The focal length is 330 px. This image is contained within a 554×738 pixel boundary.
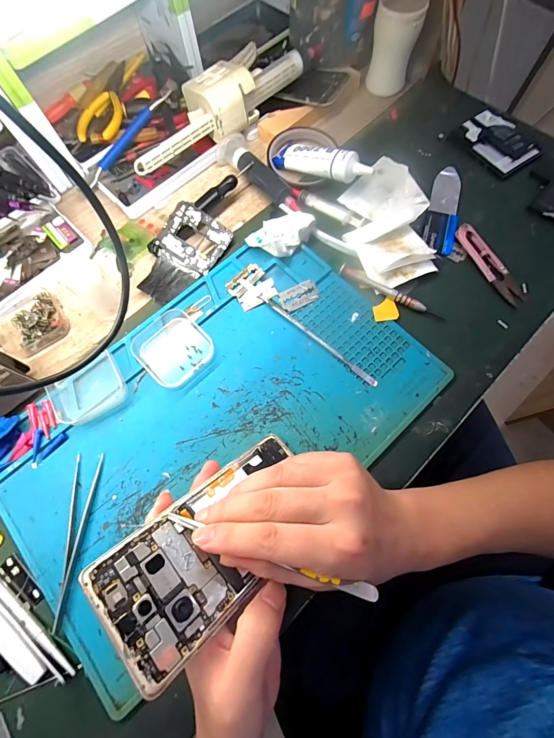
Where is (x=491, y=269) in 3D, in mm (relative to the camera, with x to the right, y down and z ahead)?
(221, -102, 340)

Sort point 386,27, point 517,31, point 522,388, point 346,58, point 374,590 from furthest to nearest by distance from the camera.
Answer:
1. point 522,388
2. point 517,31
3. point 346,58
4. point 386,27
5. point 374,590

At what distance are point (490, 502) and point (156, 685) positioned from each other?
249mm

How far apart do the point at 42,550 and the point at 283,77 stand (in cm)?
54.8

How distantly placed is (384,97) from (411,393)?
0.409 m

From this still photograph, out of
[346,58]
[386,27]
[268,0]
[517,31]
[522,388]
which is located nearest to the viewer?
[386,27]

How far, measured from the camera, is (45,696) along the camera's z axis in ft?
0.797

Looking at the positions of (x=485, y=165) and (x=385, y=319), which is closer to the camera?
(x=385, y=319)

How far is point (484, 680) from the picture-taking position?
10.79 inches

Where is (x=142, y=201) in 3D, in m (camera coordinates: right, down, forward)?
(-0.160, -0.199, 0.391)

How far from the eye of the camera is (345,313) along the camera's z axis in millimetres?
332

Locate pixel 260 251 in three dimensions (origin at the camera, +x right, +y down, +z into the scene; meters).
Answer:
(-0.018, -0.128, 0.357)

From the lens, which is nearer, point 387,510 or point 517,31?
point 387,510

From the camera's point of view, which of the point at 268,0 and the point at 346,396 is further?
the point at 268,0

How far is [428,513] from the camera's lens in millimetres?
242

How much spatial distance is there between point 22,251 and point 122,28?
318 millimetres

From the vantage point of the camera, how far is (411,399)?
30.0 cm

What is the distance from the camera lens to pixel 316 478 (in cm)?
20.7

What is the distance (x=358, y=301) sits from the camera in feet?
1.102

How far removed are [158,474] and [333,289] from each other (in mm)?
246

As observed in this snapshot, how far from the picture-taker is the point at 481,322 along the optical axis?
327mm

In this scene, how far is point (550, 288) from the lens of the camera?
34.1 centimetres

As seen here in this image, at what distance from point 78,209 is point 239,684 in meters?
0.477
